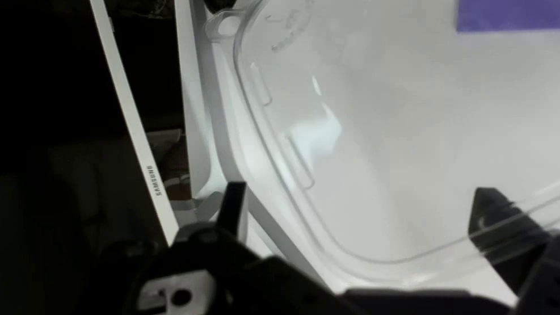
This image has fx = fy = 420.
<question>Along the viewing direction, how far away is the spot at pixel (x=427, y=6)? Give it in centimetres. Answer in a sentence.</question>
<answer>The spot at pixel (x=427, y=6) has a depth from the camera of 28.4 centimetres.</answer>
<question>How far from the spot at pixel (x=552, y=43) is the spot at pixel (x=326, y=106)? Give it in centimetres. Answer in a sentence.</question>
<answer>The real-world distance between the spot at pixel (x=326, y=106) and the spot at pixel (x=552, y=43) is approximately 18.8 centimetres.</answer>
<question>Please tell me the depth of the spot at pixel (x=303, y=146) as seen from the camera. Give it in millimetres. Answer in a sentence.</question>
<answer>Measured from the camera, the spot at pixel (x=303, y=146) is 418 millimetres away.</answer>
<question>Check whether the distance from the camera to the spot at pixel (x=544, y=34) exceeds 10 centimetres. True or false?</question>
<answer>true</answer>
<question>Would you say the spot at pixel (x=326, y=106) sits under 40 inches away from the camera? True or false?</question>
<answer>true</answer>
